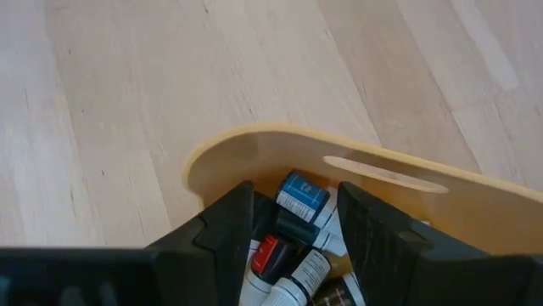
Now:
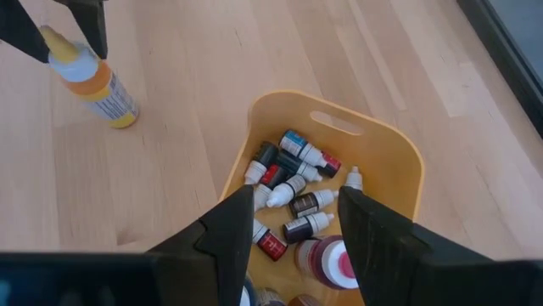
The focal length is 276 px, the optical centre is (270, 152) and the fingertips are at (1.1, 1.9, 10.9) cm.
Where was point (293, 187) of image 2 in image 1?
[307, 288]
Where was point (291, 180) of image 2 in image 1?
[302, 270]
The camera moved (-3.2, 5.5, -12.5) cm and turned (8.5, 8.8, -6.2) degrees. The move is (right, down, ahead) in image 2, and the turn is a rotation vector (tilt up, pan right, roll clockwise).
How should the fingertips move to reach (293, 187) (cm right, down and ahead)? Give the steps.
Match in image 1: (307, 288)
Lens distortion: small
Without the rotation = (307, 288) rotated by (-8.5, -8.8, 6.2) degrees = (247, 344)
Parallax in y = 344 − 187 = 157 px
Pixels from centre = 344 − 152 = 192 px
Depth = (focal length × move down − pixels from centre × move ahead) / parallax = (276 × 5.5 − 192 × (-12.5)) / 157 = (1518 − (-2400)) / 157 = 3918 / 157 = 25.0 cm
Right of the camera = (x − centre x) × depth / focal length = (293 − 270) × 25.0 / 276 = 2.1 cm
Down from the camera = (y − centre y) × depth / focal length = (187 − 152) × 25.0 / 276 = 3.2 cm
From the fingertips = (right, down, depth) − fingertips = (2.1, 3.2, 25.0) − (1.1, 1.9, 10.9) = (1.0, 1.3, 14.1) cm
Between the fingers? no
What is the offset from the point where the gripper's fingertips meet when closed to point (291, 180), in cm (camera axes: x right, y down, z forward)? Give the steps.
Match in image 1: (302, 270)
Lens distortion: small
Without the rotation = (302, 270) rotated by (-8.5, -8.8, 6.2) degrees = (244, 322)
Parallax in y = 322 − 180 = 142 px
Pixels from centre = 322 − 152 = 170 px
Depth = (focal length × move down − pixels from centre × move ahead) / parallax = (276 × 5.5 − 170 × (-12.5)) / 142 = (1518 − (-2125)) / 142 = 3643 / 142 = 25.7 cm
Right of the camera = (x − centre x) × depth / focal length = (291 − 270) × 25.7 / 276 = 2.0 cm
Down from the camera = (y − centre y) × depth / focal length = (180 − 152) × 25.7 / 276 = 2.6 cm
From the fingertips = (right, down, depth) − fingertips = (2.0, 2.6, 25.7) − (1.1, 1.9, 10.9) = (0.9, 0.7, 14.8) cm
Between the fingers? no
